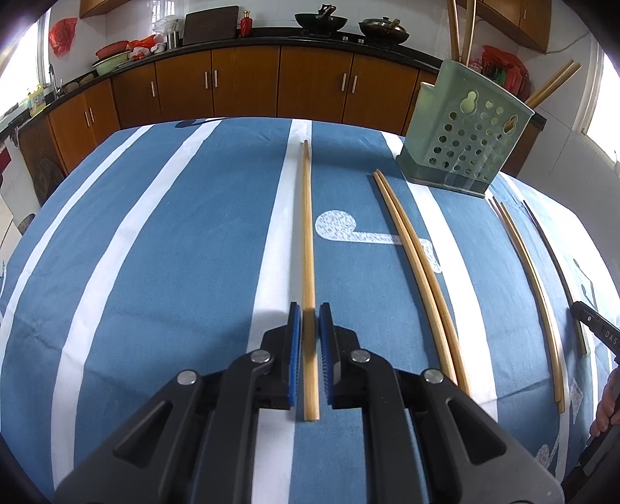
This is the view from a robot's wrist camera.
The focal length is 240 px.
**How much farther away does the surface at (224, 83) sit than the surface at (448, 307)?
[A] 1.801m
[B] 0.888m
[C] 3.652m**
[B]

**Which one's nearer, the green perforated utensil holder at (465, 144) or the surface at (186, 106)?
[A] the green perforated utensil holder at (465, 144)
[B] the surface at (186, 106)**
[A]

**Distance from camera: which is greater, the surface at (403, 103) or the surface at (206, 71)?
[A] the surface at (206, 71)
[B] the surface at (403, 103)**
[B]

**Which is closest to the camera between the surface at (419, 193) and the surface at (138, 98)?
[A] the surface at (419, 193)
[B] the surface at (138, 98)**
[A]

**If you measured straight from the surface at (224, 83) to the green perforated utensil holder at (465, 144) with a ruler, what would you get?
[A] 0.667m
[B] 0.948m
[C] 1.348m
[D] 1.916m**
[C]

